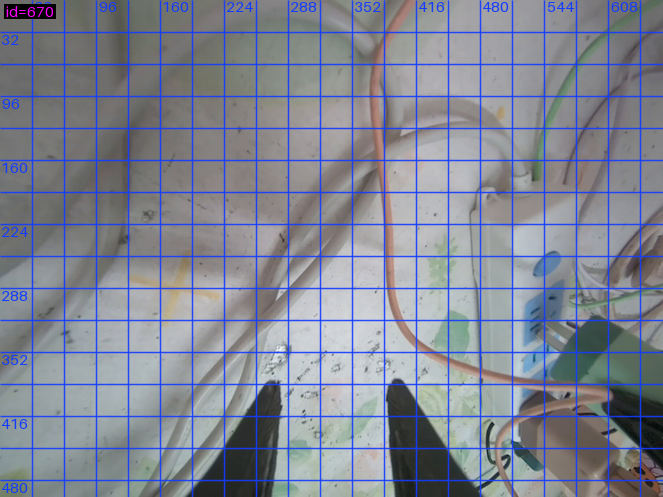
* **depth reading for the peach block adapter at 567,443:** 7.1 inches.
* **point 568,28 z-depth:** 5.7 inches.
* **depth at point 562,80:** 6.1 inches.
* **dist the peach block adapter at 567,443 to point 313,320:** 7.2 inches.
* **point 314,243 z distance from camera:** 5.2 inches.
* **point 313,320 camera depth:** 5.7 inches.
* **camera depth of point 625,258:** 9.5 inches.
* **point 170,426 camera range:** 5.4 inches.
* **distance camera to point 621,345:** 5.4 inches.
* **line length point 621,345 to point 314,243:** 6.2 inches.
